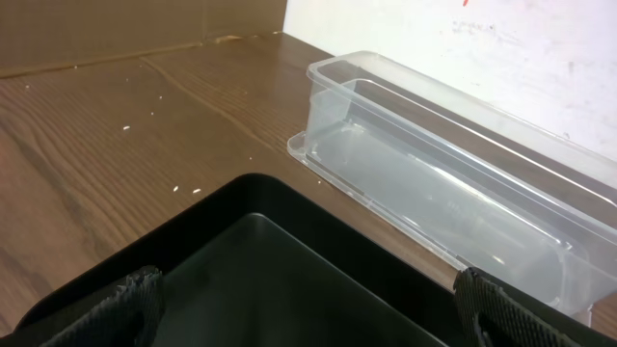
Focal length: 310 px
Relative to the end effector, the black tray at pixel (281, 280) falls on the left.
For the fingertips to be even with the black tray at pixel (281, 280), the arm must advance 11 cm.
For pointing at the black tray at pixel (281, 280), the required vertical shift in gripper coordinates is down.
